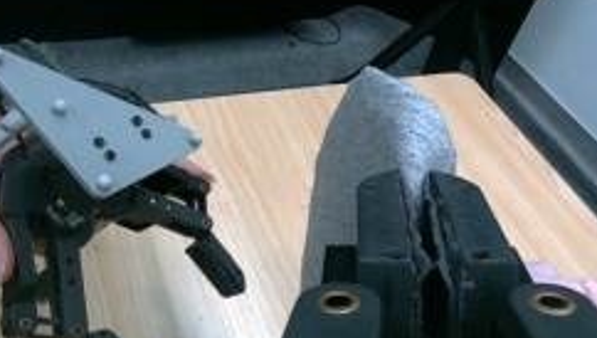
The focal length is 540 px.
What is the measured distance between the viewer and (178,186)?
320 mm

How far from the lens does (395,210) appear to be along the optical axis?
0.091m

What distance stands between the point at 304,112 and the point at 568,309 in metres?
0.540

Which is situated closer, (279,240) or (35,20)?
(279,240)

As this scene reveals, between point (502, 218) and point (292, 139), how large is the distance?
23.0cm

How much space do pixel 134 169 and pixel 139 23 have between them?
1.471 metres

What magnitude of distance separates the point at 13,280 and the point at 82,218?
39mm

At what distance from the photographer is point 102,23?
5.168ft

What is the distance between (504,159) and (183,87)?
112.5 cm

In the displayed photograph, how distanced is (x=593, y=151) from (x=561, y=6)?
1.520 ft

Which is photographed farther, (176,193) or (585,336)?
(176,193)

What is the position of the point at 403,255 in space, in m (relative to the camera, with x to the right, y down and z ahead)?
(0.016, 0.013, 0.080)

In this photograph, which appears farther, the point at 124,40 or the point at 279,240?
the point at 124,40

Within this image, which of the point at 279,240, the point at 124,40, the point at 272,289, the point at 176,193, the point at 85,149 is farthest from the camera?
the point at 124,40

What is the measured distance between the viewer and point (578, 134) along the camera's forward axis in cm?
158.7

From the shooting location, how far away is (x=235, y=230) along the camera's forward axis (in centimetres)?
47.1

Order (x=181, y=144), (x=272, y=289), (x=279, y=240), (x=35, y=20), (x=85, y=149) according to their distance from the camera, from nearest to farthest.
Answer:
1. (x=85, y=149)
2. (x=181, y=144)
3. (x=272, y=289)
4. (x=279, y=240)
5. (x=35, y=20)

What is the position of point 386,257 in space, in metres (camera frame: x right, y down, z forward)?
(0.013, 0.013, 0.079)

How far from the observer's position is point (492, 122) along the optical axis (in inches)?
25.04

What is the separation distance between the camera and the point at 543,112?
169.8cm

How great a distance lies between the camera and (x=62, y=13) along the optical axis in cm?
151.7

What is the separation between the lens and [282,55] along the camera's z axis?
1.729 meters

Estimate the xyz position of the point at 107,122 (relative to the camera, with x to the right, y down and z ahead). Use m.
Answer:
(-0.084, -0.021, 0.254)
